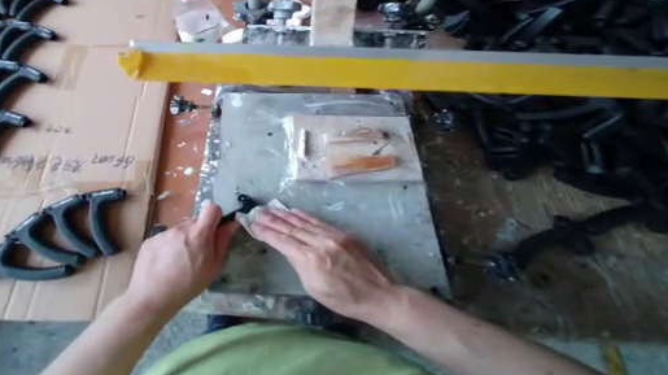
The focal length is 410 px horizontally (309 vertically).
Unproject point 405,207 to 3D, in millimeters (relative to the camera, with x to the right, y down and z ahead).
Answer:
(76, 23, 519)

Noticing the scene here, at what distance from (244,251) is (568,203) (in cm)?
44.2

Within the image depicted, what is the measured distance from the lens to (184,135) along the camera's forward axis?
57.2cm

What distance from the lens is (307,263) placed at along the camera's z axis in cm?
41.2

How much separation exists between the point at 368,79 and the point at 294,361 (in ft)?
1.061

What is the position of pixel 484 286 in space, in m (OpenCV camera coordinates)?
(0.163, 0.135, 0.587)

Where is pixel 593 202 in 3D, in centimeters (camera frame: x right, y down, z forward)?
(33.5, 1.0, 66.2)

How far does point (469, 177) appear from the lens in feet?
2.033

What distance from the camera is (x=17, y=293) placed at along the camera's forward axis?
1.560ft

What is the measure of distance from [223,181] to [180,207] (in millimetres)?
94

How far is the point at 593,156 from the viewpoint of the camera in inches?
23.41

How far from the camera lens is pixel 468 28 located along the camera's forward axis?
2.178 ft

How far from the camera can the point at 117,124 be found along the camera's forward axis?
0.546 meters

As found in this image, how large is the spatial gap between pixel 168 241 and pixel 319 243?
0.144 m

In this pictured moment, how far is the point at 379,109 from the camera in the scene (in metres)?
0.553

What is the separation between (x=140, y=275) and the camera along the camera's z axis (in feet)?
1.288
